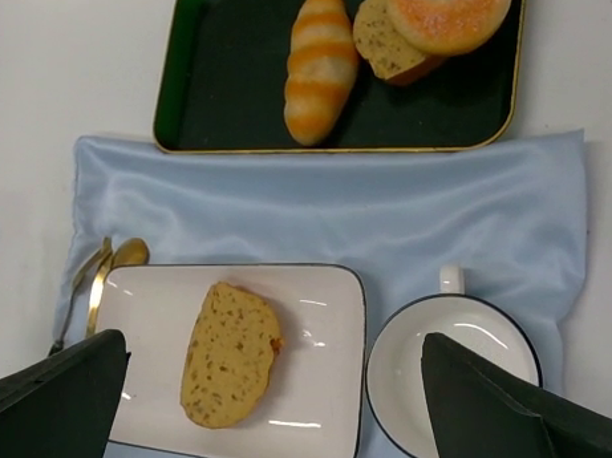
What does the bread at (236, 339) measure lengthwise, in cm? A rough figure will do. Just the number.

11

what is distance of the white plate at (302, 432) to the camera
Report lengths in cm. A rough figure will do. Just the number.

38

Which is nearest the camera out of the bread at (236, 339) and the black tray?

bread

